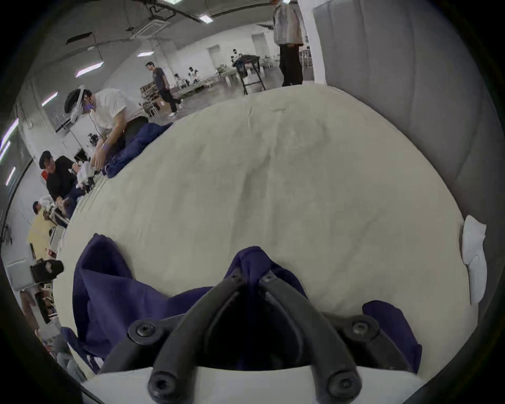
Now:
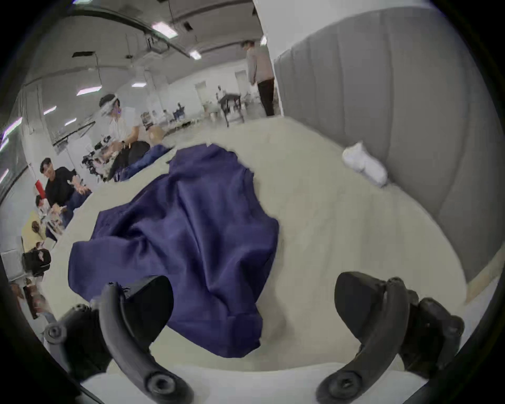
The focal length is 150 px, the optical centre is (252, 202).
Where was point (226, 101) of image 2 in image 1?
[242, 64]
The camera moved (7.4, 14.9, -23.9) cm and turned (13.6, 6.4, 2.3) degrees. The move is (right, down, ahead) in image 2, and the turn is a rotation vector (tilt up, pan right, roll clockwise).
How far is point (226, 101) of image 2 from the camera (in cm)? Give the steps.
Same point in image 1: (242, 64)
Lens distortion: too large to triangulate
Depth ≈ 247.5 cm
